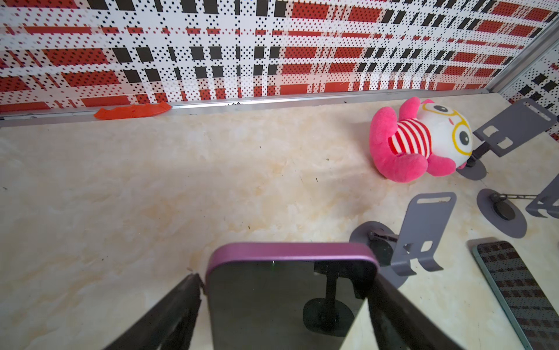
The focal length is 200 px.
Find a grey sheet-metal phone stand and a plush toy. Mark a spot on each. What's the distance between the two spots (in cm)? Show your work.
Grey sheet-metal phone stand: pixel (509, 128), depth ≈ 33.8 cm
Plush toy: pixel (426, 142), depth ≈ 31.2 cm
Difference in the image plane ≈ 16.5 cm
Depth difference = 33.8 − 31.2 = 2.6 cm
Straight-line distance = √(difference in the image plane² + depth difference²) = √(16.5² + 2.6²) = 16.7 cm
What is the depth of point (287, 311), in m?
0.088
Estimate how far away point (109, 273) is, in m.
0.213
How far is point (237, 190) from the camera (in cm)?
28.8
